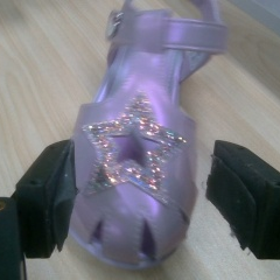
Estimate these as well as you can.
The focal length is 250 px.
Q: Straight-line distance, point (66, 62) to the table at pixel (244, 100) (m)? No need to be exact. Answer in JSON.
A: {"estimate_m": 0.14}
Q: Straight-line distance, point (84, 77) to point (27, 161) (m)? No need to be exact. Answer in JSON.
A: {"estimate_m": 0.08}
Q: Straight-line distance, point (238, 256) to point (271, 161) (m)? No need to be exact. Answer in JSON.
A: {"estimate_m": 0.06}
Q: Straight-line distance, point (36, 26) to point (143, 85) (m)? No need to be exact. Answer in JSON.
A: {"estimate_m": 0.16}
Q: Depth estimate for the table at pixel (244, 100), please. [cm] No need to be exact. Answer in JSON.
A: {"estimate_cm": 19}
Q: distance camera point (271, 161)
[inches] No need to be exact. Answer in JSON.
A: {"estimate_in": 6}
